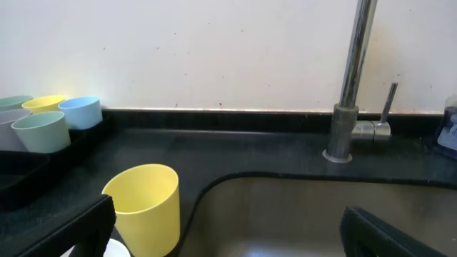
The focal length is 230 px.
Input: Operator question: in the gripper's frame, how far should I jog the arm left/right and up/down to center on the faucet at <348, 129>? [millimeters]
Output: right 191 / down 101
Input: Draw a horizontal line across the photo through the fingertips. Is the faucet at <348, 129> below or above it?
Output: above
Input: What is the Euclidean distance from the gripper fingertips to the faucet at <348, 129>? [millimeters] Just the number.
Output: 344
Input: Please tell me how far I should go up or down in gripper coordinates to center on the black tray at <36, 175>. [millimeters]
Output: down 148
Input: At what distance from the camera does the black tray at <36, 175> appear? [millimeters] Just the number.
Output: 348
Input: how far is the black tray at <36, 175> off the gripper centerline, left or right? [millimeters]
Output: left 291
